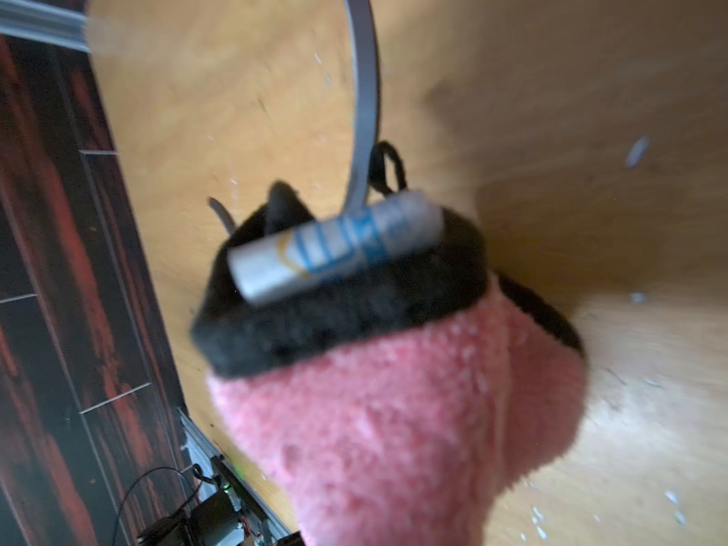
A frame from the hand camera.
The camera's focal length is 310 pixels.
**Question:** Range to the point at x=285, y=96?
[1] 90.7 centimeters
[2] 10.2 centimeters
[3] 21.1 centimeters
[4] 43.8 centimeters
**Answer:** 3

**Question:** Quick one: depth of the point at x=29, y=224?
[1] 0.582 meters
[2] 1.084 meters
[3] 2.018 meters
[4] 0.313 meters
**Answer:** 1

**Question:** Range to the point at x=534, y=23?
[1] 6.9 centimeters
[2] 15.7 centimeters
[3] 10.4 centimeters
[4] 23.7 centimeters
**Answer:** 3

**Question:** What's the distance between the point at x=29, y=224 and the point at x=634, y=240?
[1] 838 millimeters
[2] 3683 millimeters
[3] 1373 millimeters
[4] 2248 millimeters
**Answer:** 1

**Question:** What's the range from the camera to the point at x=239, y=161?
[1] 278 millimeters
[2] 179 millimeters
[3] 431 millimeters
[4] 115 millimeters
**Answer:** 1

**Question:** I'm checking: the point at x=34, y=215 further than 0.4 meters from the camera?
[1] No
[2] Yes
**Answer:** 2

